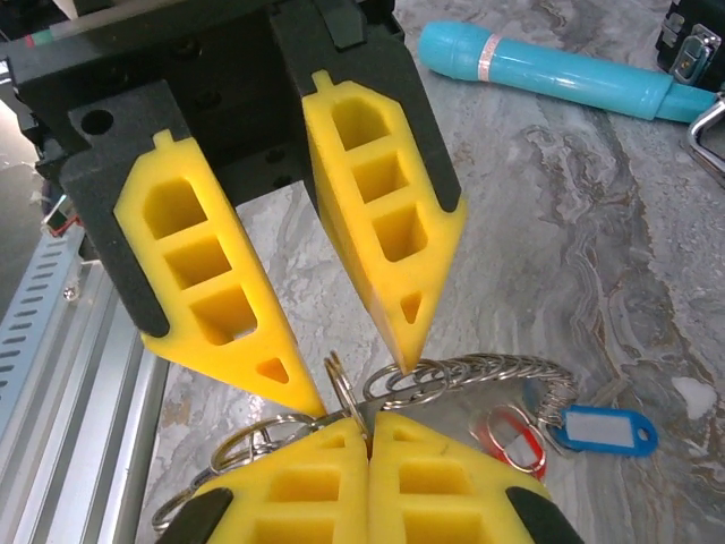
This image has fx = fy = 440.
Quick check: fingertips to the red key tag seen at (515, 438), along the approach axis, how far (centimetres)?
Answer: 10.0 cm.
I need to center on the red key tag seen at (515, 438). Shift left or right?
Answer: Right.
